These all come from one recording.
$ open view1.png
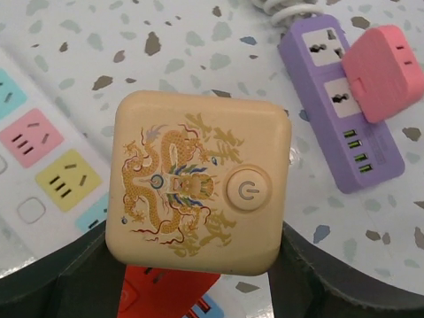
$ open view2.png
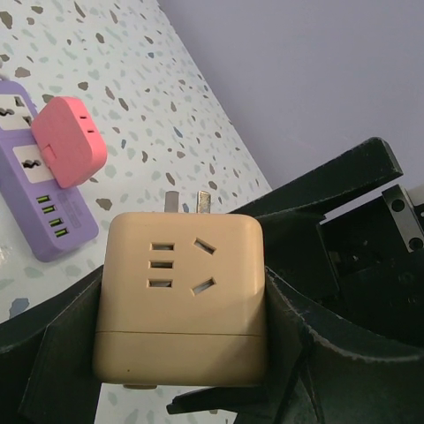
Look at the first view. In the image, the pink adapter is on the right.
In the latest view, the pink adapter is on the left.
